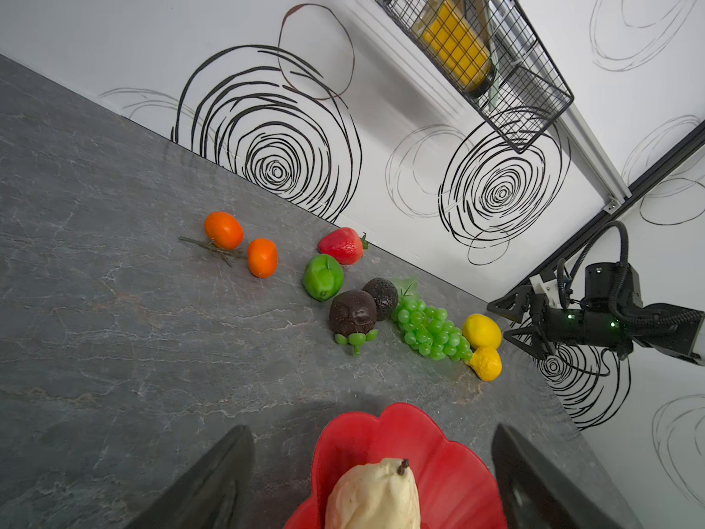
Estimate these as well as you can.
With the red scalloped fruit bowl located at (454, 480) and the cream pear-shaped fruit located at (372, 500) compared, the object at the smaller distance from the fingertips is the cream pear-shaped fruit.
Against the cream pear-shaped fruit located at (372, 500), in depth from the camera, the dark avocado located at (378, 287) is farther.
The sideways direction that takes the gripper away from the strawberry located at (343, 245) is right.
